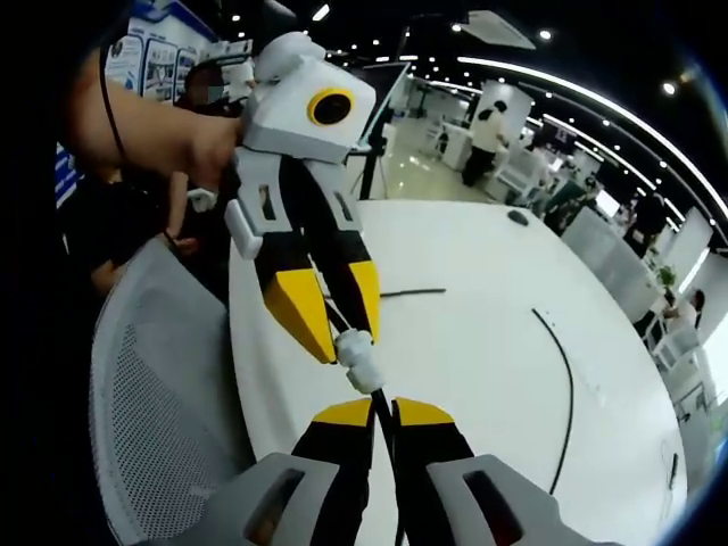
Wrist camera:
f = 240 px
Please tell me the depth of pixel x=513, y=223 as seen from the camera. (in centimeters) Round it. About 78 cm from the camera.
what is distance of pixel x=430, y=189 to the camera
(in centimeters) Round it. Roughly 289 cm.
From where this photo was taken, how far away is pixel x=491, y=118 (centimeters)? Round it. About 250 cm.
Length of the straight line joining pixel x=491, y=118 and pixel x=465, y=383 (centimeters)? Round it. About 362 cm apart.
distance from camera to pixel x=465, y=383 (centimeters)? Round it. Looks like 31 cm.
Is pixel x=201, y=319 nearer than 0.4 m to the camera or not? yes
